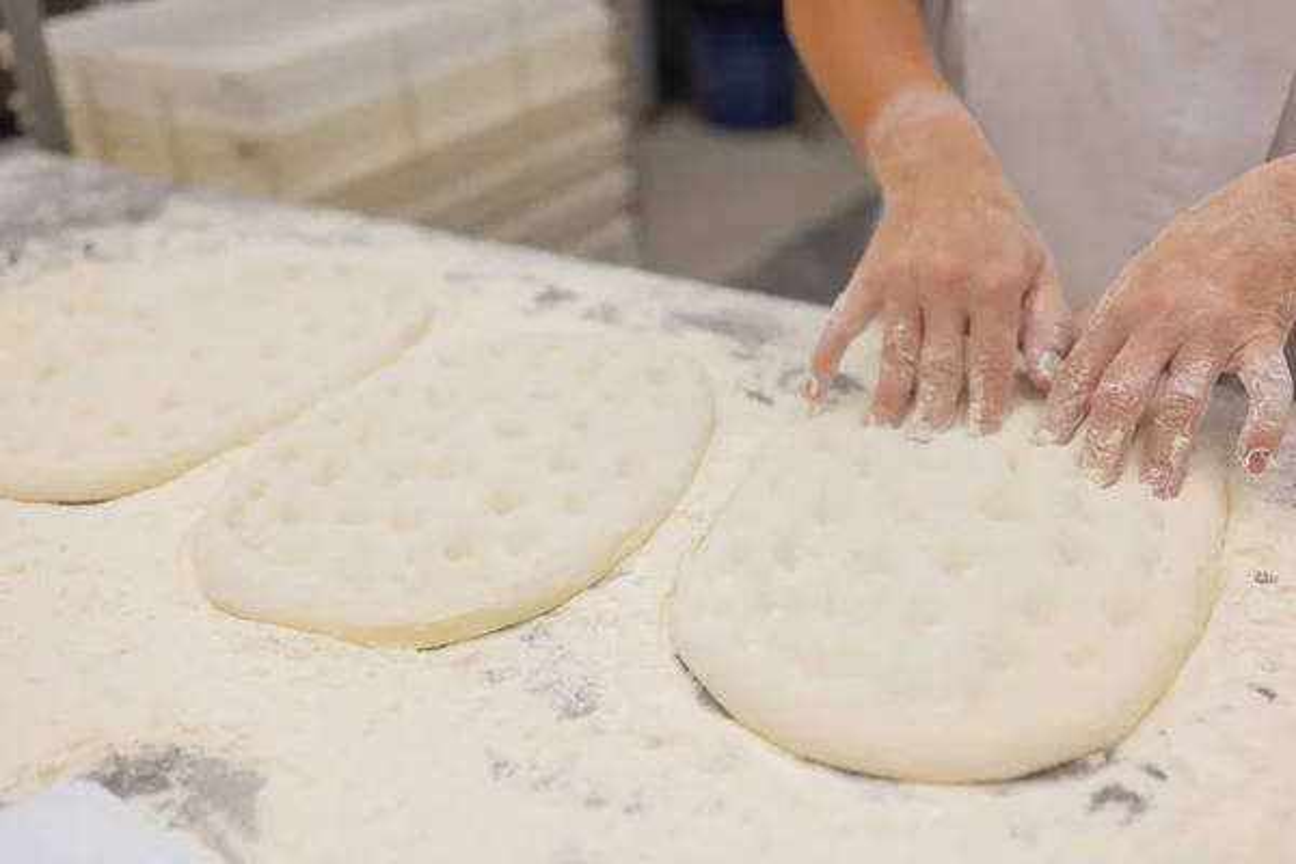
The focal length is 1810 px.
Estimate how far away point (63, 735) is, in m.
0.808
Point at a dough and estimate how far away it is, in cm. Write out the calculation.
Pixel: (947, 601)
Endpoints: (670, 610), (1215, 592)
Size in the image = sqrt((1215 - 670)^2 + (610 - 592)^2) = 545 px
Real size ≈ 25.0 cm
Depth = focal length * real size / size in the image = 1810 * 25.0 / 545 = 83.0 cm
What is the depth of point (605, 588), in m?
0.876
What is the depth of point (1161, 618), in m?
0.816
